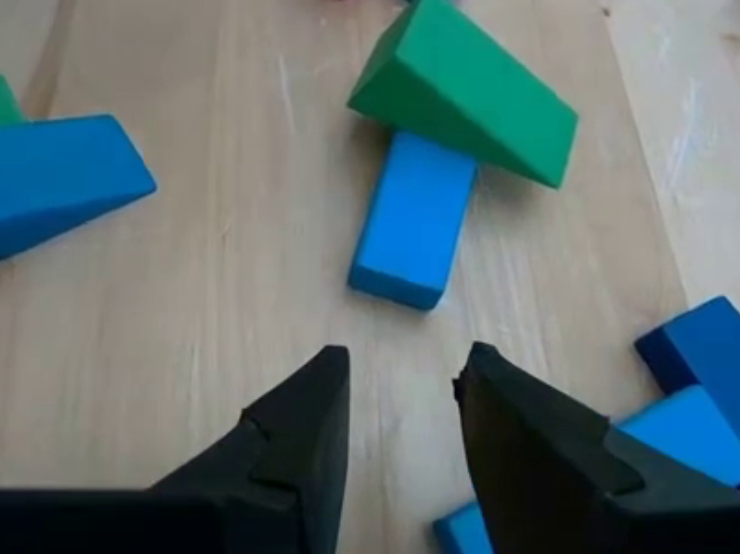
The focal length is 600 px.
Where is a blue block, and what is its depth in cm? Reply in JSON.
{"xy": [411, 218], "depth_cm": 15.8}
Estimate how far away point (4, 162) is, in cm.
14.9
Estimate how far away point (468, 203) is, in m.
0.179
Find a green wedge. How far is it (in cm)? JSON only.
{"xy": [466, 89], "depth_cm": 15.7}
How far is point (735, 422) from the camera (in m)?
0.146
